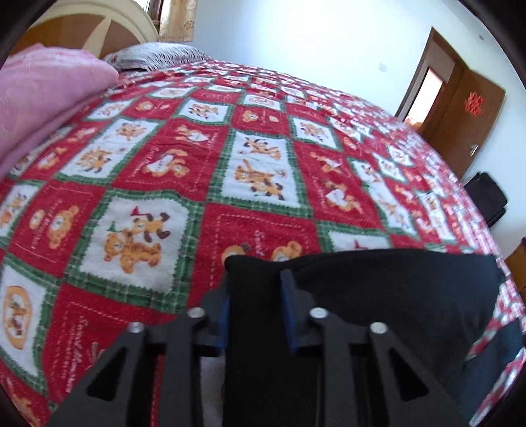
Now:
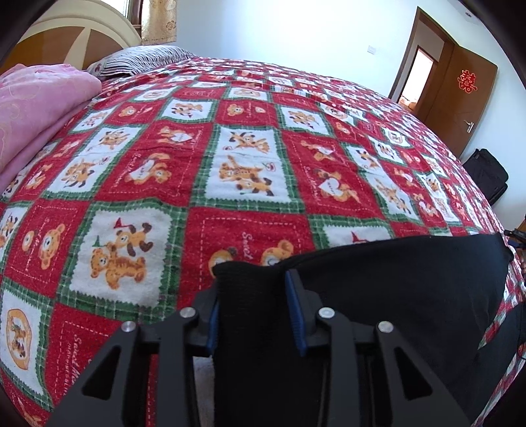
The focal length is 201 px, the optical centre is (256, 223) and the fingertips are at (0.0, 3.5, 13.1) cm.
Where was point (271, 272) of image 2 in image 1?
[276, 270]
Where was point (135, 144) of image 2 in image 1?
[153, 138]
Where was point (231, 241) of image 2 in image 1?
[245, 237]
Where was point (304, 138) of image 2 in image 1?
[313, 149]
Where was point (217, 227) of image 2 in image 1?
[232, 223]
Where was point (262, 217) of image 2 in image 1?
[274, 219]
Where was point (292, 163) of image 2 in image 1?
[302, 172]
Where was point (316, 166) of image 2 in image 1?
[324, 176]
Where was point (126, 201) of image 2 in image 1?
[144, 191]
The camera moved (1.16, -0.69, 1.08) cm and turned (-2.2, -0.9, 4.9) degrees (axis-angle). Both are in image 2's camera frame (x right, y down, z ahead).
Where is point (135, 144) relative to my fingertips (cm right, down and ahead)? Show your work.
In image 1: (153, 138)
Lens distortion: too large to triangulate
Estimated depth ≈ 19.4 cm
Right of the camera ≈ -14.4 cm
Down from the camera ≈ -9.4 cm
Offset = (right, down, depth) − fingertips = (-14.4, -9.4, 19.4) − (0.0, 3.5, 13.1) = (-14.4, -12.9, 6.3) cm
Would the fingertips close on that exact spot? no
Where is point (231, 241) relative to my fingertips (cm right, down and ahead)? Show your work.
In image 1: (245, 237)
Lens distortion: small
Without the rotation = (245, 237) rotated by (2.2, 0.9, -4.9) degrees = (249, 230)
Shift in x = 249 − 231 = 18 px
Pixels from centre = 249 − 256 = -7 px
Depth = (focal length × move right − pixels from centre × move ahead) / shift = (201 × 1.16 − (-7) × 1.08) / 18 = (233.16 − (-7.56)) / 18 = 240.72 / 18 = 13.4 cm
Right of the camera = (x − centre x) × depth / focal length = (231 − 256) × 13.4 / 201 = -1.7 cm
Down from the camera = (y − centre y) × depth / focal length = (241 − 223) × 13.4 / 201 = 1.2 cm
Offset = (right, down, depth) − fingertips = (-1.7, 1.2, 13.4) − (0.0, 3.5, 13.1) = (-1.7, -2.3, 0.3) cm
Would the fingertips close on that exact spot? no
